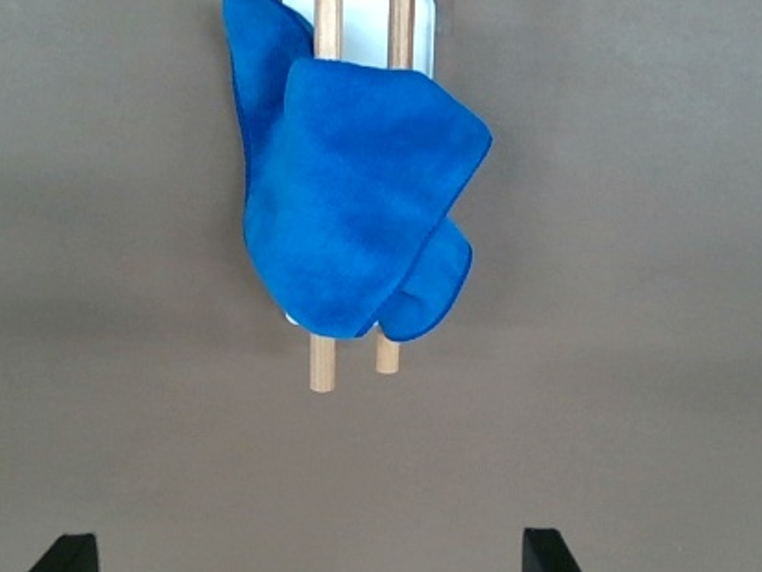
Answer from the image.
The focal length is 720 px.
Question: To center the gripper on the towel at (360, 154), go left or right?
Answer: Right.

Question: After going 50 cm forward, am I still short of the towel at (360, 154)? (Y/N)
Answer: N.

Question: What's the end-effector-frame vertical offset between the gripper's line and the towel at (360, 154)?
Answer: 10.7 cm up.

